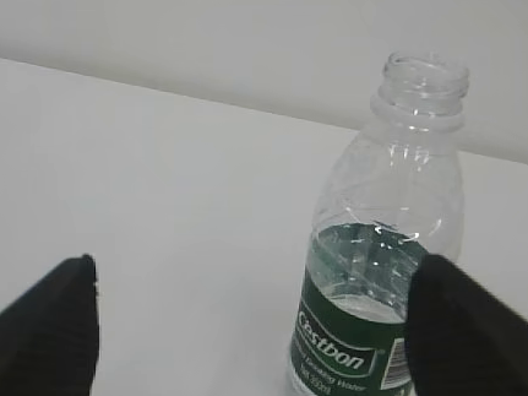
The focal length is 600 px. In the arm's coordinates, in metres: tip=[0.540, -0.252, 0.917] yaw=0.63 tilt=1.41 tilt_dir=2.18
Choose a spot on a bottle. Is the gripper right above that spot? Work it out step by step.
Bottle: pixel (382, 286)
Spot straight below the gripper: below the image
Error right in the image ≈ 0.059 m
Error up in the image ≈ 0.069 m
Image right, in the arm's axes = (cos(yaw), sin(yaw)) = (cos(0.63), sin(0.63)) = (0.808, 0.589)
Image up, in the arm's axes = (-sin(yaw), cos(yaw)) = (-0.589, 0.808)
Move = error right × image right + error up × image up = 0.059 × (0.808, 0.589) + 0.069 × (-0.589, 0.808) = (0.007, 0.091) m
Goal = tip + move = (0.540, -0.252) + (0.007, 0.091) = (0.547, -0.161) m
Distance to move = √(0.007² + 0.091²) = 0.091 m
Lined up (within 0.02 m)? 0.091 ≥ 0.02, so no
